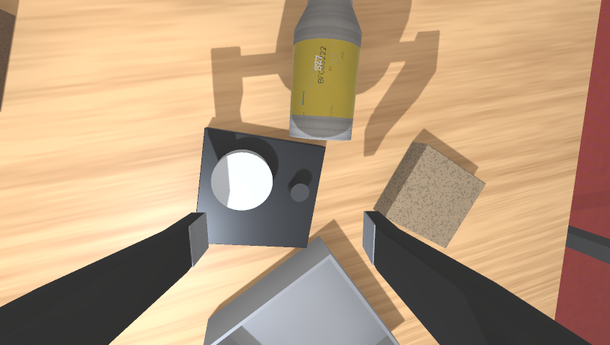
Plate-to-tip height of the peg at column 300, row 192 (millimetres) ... 14
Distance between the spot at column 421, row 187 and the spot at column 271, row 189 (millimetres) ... 131
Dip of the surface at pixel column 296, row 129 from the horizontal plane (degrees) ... 63
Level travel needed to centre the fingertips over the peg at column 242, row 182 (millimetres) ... 32
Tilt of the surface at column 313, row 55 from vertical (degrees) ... 54
